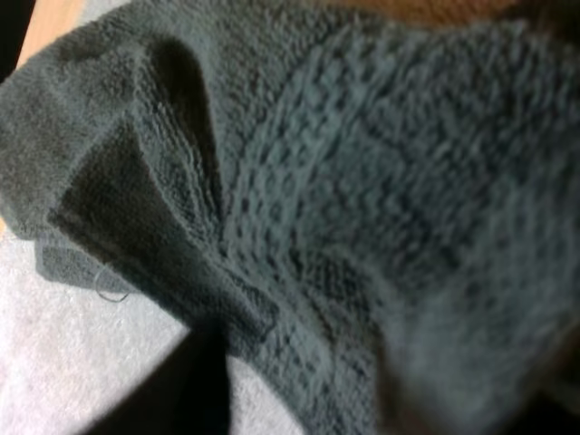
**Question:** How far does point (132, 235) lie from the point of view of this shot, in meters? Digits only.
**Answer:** 0.171

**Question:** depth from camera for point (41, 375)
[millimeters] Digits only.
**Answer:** 341

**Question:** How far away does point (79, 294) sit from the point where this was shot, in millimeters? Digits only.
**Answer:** 292

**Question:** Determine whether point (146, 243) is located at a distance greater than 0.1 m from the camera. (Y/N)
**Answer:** Y

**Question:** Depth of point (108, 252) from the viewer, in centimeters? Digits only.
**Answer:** 17.2

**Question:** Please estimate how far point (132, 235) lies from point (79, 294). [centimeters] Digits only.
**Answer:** 14.0

